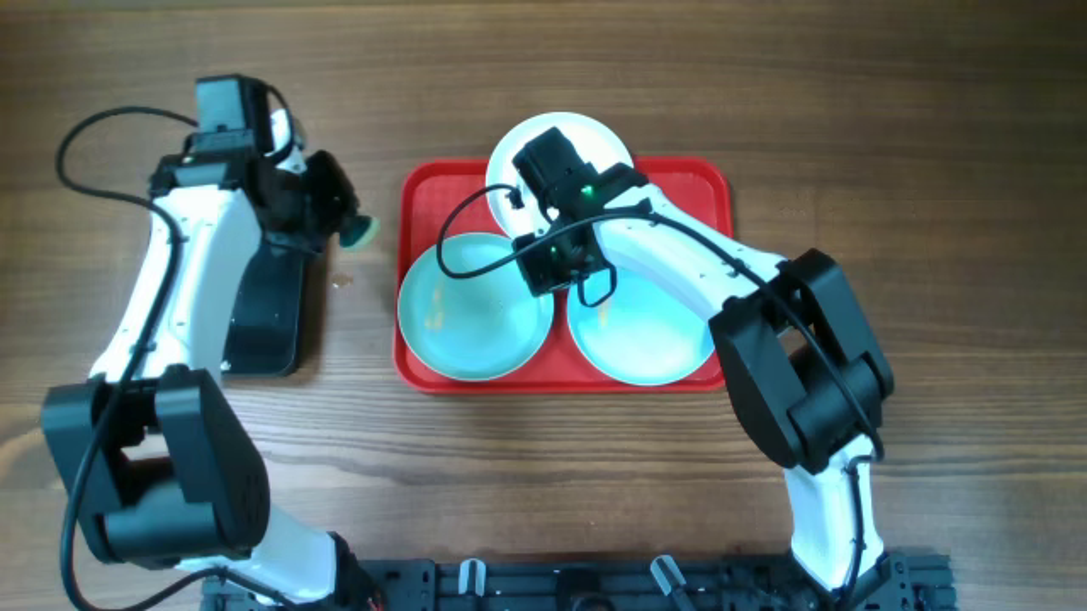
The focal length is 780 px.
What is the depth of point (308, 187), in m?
0.732
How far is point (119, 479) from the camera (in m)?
0.461
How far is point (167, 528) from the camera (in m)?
0.451
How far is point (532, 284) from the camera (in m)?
0.830
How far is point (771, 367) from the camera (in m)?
0.499
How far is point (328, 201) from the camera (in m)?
0.753
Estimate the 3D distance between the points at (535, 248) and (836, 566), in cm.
42.1
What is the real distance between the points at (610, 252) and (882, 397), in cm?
24.2
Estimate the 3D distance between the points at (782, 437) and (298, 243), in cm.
49.6
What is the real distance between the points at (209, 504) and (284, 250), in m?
0.365
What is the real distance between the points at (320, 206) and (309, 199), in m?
0.019
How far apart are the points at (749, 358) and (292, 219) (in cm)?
43.7
